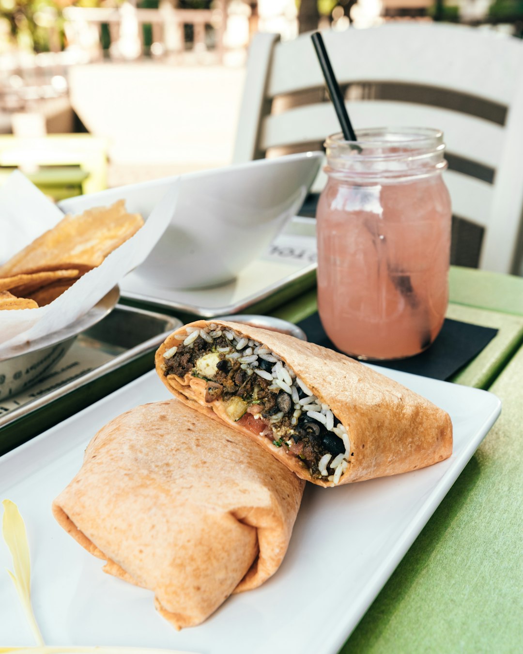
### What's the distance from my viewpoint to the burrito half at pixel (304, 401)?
About 43.8 cm.

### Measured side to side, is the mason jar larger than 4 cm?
Yes.

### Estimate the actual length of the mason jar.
About 12.7 cm.

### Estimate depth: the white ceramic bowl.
About 58.8 cm.

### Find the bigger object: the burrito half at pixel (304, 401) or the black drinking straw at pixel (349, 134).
The black drinking straw.

